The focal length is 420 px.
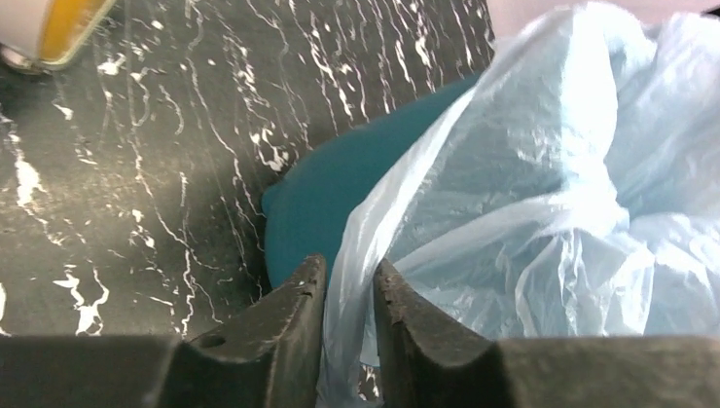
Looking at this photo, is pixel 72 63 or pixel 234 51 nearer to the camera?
pixel 72 63

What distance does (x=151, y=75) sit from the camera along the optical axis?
12.83 inches

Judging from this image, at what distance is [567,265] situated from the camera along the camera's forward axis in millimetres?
151

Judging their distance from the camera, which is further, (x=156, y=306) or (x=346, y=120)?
(x=346, y=120)

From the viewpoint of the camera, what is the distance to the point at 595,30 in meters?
0.195

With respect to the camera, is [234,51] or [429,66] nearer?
[234,51]

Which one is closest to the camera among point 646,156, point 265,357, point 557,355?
point 557,355

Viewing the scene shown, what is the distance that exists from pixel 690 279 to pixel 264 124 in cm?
33.2

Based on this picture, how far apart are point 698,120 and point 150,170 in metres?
0.365

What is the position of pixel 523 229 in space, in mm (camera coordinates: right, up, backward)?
(62, -10, -159)

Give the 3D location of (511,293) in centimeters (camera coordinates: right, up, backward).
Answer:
(5.9, -3.5, -16.2)

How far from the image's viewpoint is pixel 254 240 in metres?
0.371

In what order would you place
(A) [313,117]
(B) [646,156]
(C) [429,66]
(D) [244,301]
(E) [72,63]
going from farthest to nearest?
(C) [429,66]
(A) [313,117]
(D) [244,301]
(E) [72,63]
(B) [646,156]

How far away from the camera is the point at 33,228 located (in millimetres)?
261

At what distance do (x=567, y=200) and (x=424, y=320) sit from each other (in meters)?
0.099

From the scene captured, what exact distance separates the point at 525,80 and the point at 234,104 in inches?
10.62

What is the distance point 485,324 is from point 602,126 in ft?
0.321

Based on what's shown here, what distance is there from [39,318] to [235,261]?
0.457 feet

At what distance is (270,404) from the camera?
6.2 centimetres

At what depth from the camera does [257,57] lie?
39.6 centimetres

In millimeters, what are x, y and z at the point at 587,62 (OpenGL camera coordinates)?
(98, 61, -182)

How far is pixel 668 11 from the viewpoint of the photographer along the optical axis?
0.610 m

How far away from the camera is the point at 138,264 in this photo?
30.2 cm
